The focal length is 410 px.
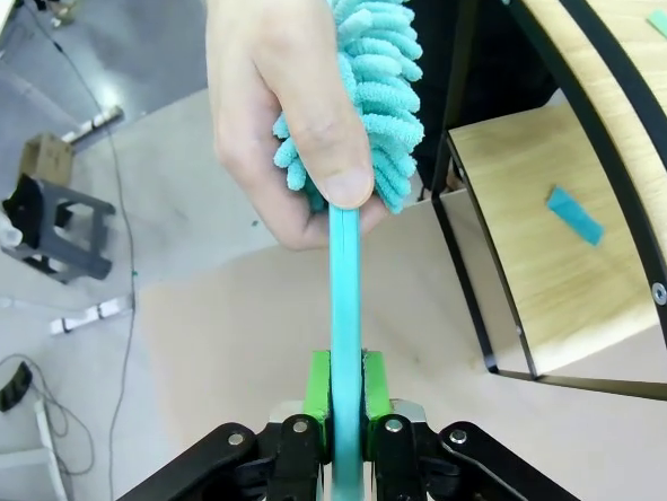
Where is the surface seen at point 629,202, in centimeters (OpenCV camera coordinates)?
(9.7, -1.6, 11.0)

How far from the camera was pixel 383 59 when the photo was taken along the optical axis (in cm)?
13.8

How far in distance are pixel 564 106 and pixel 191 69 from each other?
72.84 inches

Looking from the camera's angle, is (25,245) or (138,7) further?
(138,7)

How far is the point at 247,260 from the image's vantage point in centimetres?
48.4

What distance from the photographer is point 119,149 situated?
1736mm

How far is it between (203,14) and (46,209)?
51.75 inches

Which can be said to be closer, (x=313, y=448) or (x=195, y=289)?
(x=313, y=448)

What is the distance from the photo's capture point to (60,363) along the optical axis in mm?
1478

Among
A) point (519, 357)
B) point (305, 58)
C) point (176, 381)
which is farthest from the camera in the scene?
point (176, 381)

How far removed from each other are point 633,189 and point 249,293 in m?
0.422

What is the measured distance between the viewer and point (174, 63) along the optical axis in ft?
5.863

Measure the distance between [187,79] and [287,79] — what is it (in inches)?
75.07

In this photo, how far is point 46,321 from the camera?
60.89 inches

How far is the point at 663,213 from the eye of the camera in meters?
0.097

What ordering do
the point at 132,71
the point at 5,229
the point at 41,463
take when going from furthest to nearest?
the point at 132,71 > the point at 41,463 > the point at 5,229

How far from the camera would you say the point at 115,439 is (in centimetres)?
134.8

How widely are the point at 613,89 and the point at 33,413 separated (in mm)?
2170

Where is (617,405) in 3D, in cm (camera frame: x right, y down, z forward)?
(32.7, 17.7, 36.7)

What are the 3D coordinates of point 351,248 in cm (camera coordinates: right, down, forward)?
(0.6, -0.1, 12.8)

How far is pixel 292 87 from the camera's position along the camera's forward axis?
0.384 ft

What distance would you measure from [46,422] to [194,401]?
5.215ft

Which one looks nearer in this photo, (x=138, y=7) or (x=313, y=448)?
(x=313, y=448)
